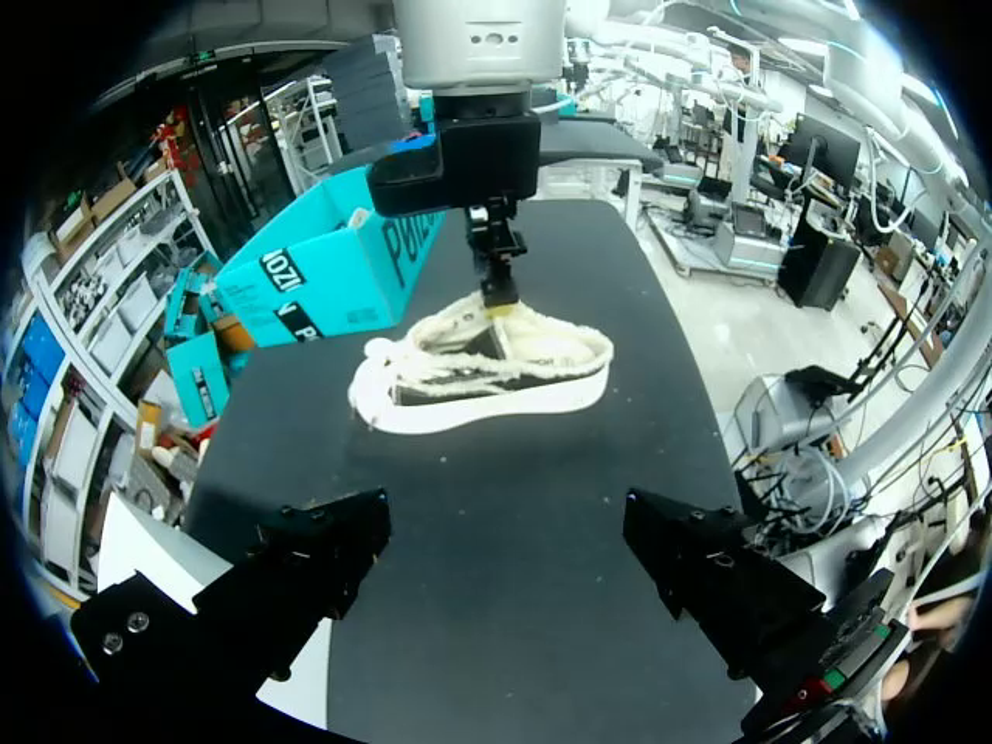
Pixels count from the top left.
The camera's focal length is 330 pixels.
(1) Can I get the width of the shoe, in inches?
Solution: approximately 4.6 inches
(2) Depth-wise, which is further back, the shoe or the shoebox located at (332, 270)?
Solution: the shoebox
